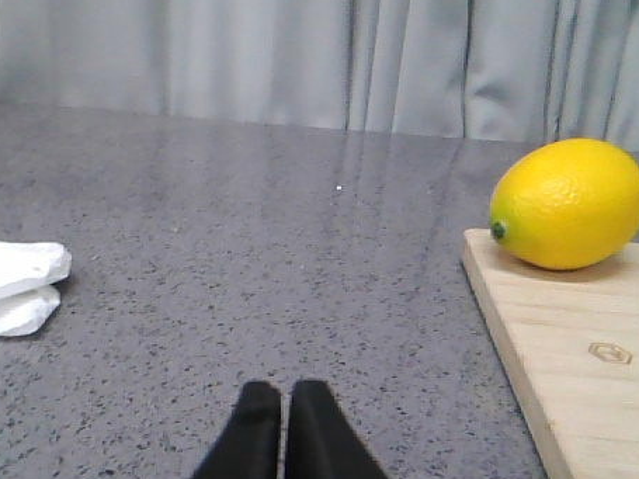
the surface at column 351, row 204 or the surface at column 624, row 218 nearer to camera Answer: the surface at column 624, row 218
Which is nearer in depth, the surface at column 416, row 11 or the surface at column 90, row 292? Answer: the surface at column 90, row 292
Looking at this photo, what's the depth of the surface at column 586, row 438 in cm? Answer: around 25.2 cm
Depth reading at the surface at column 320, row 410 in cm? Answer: around 10.0 cm
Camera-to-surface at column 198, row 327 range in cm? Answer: around 33.7 cm
